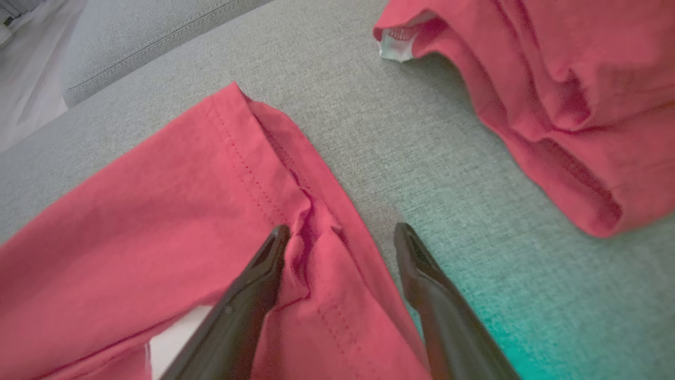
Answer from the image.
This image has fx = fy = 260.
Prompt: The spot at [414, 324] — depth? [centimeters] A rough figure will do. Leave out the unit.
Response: 9

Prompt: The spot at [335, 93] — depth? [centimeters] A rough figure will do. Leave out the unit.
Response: 13

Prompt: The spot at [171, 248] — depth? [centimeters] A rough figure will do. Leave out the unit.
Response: 11

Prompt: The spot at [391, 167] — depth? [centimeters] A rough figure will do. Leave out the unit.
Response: 11

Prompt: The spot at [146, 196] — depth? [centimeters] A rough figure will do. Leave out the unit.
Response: 11

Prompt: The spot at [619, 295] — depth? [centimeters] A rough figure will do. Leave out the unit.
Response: 8

